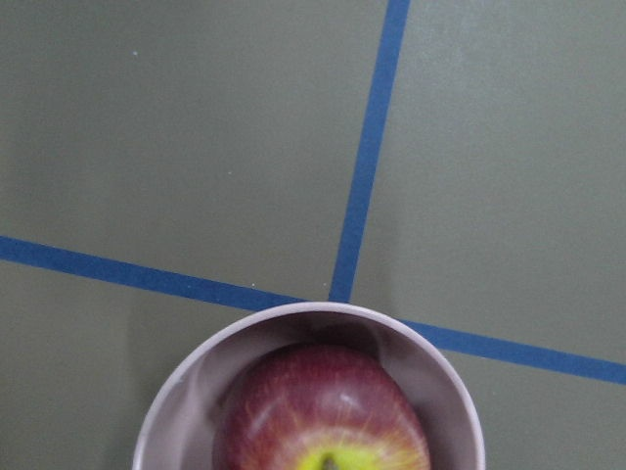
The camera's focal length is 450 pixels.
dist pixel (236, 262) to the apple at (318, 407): 78 mm
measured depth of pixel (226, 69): 202 mm
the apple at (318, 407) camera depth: 155 mm
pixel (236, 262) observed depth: 206 mm
